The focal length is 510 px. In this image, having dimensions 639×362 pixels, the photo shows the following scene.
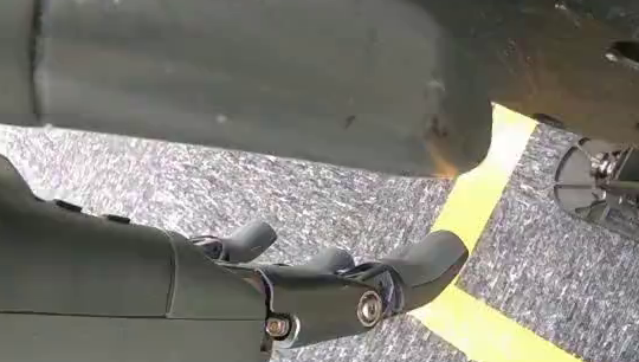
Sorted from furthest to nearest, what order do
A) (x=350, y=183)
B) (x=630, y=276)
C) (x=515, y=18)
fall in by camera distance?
(x=350, y=183), (x=630, y=276), (x=515, y=18)

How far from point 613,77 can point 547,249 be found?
23.45 inches

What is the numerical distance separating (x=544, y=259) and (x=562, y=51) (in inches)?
23.64

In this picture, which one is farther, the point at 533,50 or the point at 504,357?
the point at 504,357

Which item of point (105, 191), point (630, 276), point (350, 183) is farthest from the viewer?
point (105, 191)

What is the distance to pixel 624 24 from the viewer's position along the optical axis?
3.06 inches

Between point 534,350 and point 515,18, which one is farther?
point 534,350

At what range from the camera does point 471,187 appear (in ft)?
2.361

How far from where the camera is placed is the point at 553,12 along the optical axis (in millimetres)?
84

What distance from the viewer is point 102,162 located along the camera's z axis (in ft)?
4.159

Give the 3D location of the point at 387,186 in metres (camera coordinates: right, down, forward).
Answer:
(0.107, 0.008, 0.805)

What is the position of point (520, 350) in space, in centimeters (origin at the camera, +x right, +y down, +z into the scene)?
(24.3, 20.5, 62.3)

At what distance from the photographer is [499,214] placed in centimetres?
68.2

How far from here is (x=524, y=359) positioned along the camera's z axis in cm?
61.8

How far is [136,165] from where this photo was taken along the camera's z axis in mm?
1188

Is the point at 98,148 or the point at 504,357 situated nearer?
the point at 504,357

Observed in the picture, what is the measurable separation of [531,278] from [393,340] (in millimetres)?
207

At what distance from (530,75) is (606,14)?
3.7 cm

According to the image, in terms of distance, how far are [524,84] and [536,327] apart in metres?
0.579

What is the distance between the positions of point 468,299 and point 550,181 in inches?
7.38

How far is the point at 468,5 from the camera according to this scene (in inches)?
3.84

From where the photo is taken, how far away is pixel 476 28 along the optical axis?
0.348ft

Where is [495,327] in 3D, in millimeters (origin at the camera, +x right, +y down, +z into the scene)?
(221, 183, 648)
